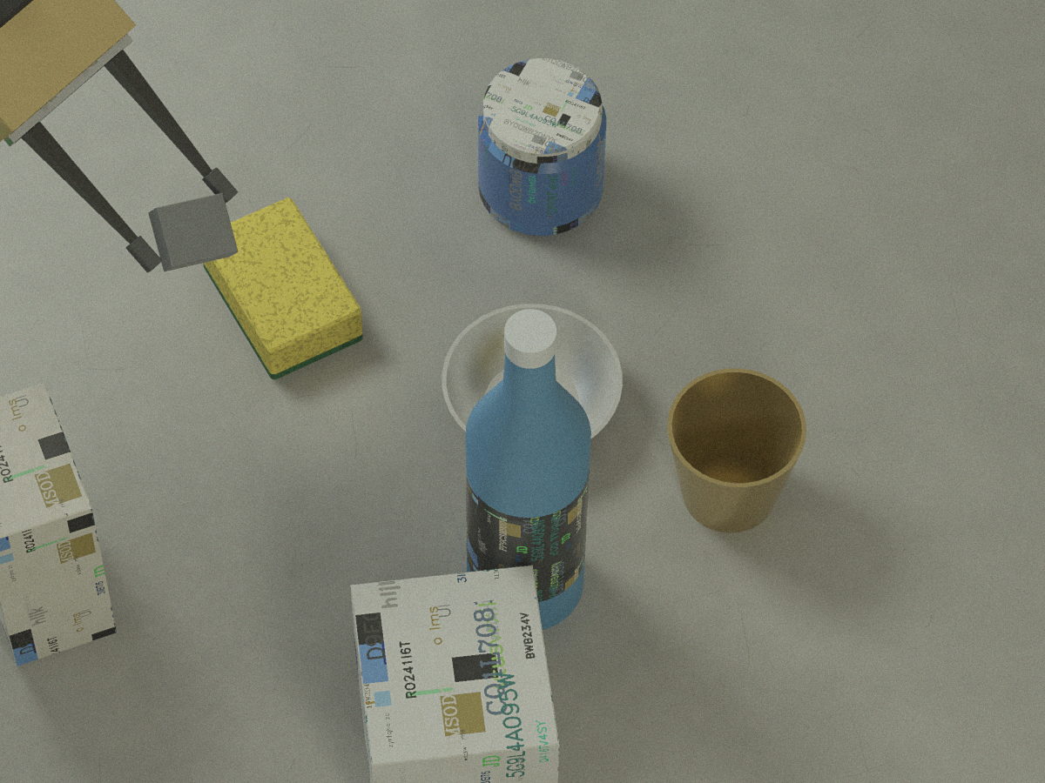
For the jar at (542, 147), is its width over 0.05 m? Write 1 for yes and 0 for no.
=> 1
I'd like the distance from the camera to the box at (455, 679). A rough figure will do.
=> 2.1 m.
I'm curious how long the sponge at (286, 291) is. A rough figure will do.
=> 0.1 m.
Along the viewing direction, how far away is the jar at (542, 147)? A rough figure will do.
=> 2.3 m.
